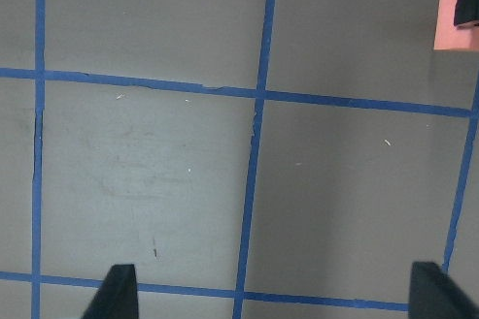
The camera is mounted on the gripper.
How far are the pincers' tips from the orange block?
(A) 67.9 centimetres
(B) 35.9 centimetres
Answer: B
